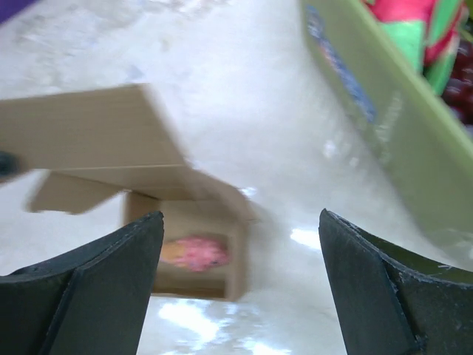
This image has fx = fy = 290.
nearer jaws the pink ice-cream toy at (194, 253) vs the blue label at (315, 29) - The pink ice-cream toy.
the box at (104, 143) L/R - Left.
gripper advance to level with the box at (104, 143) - 35 mm.
